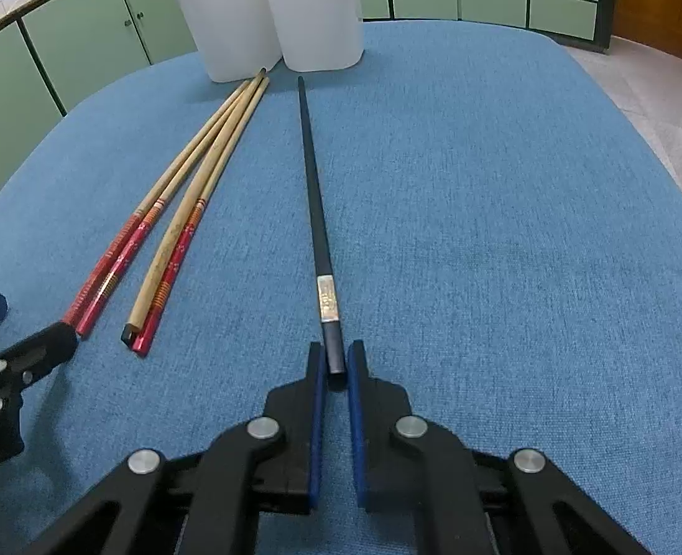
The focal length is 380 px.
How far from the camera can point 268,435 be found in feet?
0.242

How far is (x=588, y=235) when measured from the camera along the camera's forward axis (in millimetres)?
147

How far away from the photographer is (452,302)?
13.9 centimetres

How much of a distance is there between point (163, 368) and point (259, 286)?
53 millimetres

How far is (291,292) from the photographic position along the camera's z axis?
0.498 feet

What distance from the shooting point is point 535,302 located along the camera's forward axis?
0.132 m

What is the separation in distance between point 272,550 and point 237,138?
222mm

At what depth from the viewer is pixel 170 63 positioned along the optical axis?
38.4 centimetres

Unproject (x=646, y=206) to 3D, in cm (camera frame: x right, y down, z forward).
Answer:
(16.2, -3.5, 15.1)

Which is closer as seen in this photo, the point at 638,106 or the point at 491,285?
the point at 491,285

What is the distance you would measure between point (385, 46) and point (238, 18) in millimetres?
133

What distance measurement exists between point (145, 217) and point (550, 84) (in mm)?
297

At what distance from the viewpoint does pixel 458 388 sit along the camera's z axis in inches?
4.66

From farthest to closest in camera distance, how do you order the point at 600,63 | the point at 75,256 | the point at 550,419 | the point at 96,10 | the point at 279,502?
1. the point at 600,63
2. the point at 96,10
3. the point at 75,256
4. the point at 550,419
5. the point at 279,502

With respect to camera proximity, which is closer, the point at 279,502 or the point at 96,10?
the point at 279,502

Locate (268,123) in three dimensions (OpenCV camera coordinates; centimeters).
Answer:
(-4.8, -10.3, 23.8)

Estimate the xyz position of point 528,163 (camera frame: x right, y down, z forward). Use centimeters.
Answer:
(10.0, -6.0, 18.0)

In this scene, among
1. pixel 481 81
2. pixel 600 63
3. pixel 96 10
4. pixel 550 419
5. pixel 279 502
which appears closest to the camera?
pixel 279 502

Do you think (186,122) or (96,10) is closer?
(186,122)

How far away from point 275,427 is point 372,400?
0.086 feet

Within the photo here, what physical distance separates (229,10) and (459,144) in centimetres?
21.0

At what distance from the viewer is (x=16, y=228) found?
22.7 centimetres

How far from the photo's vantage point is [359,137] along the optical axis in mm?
211
